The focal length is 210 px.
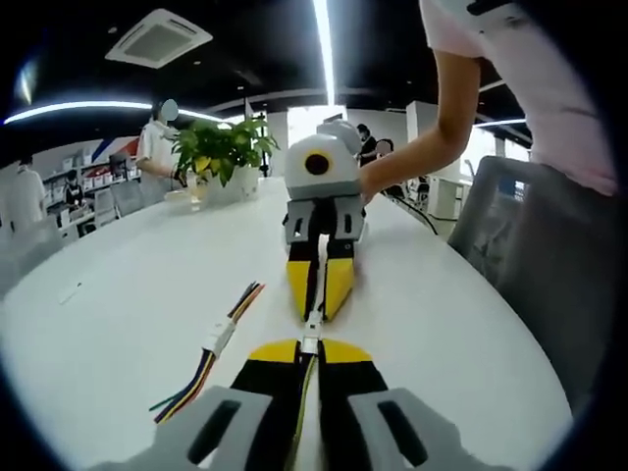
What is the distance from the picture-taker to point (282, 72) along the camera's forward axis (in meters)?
3.12

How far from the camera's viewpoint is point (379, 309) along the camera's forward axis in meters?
0.17

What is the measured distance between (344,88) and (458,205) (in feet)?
12.08

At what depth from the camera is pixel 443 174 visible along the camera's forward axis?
3.75 m

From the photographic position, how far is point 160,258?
10.68 inches

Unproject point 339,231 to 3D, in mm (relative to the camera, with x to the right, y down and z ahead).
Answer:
(24, -11, 190)

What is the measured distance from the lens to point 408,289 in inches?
7.48

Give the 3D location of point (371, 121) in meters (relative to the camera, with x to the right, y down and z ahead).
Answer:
(1.610, -3.382, 4.848)

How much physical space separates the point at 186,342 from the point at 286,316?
3.43 inches

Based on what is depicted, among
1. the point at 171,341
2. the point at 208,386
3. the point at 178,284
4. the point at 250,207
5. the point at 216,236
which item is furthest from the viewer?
the point at 250,207

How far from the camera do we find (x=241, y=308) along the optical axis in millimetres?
166

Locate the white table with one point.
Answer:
(119, 295)

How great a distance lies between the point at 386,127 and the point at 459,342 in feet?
19.88

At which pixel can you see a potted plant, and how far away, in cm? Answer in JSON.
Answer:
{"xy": [220, 153], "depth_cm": 56.7}

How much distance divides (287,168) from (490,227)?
0.27 metres

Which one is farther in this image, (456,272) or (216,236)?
(216,236)

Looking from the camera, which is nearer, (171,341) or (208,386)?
(208,386)

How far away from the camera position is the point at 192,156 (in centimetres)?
55.3

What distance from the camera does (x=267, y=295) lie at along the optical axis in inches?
7.55
